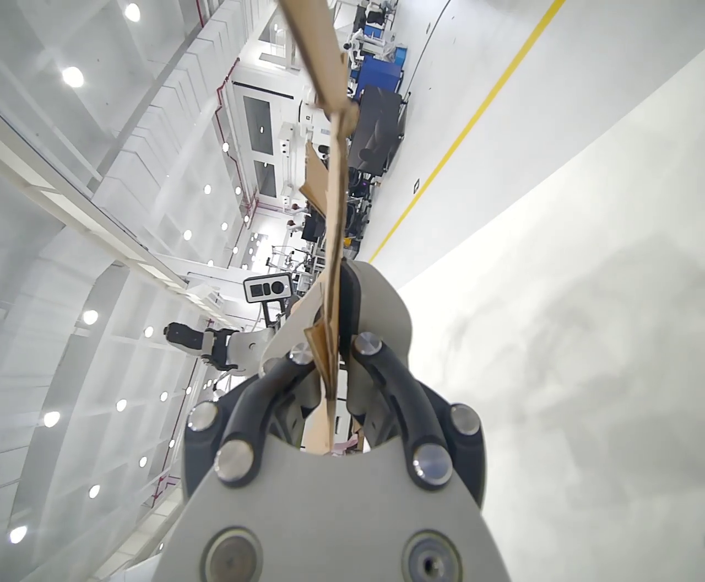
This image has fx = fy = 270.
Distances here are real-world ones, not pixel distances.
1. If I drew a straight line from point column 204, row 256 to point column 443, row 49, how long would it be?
roughly 645.4 centimeters
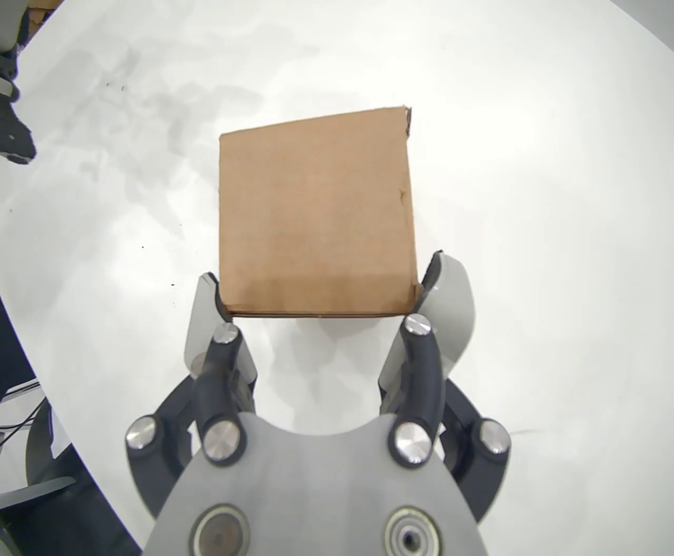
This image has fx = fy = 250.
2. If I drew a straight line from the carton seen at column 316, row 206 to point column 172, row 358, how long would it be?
roughly 17.8 centimeters
